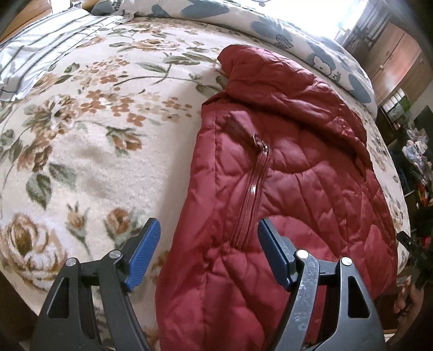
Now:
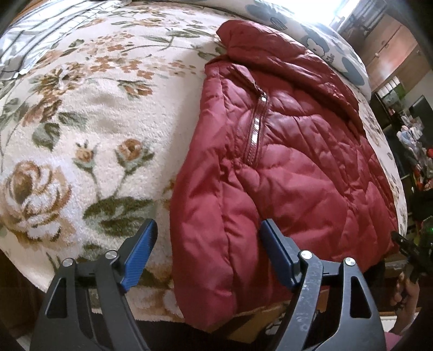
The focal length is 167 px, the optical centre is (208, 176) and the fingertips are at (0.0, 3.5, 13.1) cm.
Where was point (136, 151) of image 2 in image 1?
[124, 224]
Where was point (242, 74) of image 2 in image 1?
[241, 124]
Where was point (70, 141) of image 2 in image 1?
[62, 201]
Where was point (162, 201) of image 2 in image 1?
[151, 277]
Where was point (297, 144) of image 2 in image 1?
[295, 211]
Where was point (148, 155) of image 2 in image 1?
[136, 229]
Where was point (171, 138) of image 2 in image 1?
[160, 209]
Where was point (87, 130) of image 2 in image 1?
[77, 189]
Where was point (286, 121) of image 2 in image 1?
[287, 183]
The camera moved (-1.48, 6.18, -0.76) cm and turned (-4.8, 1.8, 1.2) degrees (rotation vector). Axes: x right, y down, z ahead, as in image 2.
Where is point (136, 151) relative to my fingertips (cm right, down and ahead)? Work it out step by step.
In image 1: (124, 224)
Lens distortion: too large to triangulate
Depth by eye: about 15.5 cm
Right of the camera: about -7.2 cm
Down from the camera: about -2.5 cm
From the fingertips = (right, down, depth) - fingertips = (-7.2, -2.5, 15.5) - (0.0, 3.5, 13.1) = (-7.2, -6.0, 2.4) cm
Between the fingers? no
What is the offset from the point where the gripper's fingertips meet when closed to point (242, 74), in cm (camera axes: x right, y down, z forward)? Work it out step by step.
In image 1: (241, 124)
Lens distortion: too large to triangulate
Depth by eye: about 19.3 cm
Right of the camera: about 4.7 cm
Down from the camera: about -14.0 cm
From the fingertips = (right, down, depth) - fingertips = (4.7, -14.0, 19.3) - (0.0, 3.5, 13.1) = (4.7, -17.5, 6.2) cm
Between the fingers? no
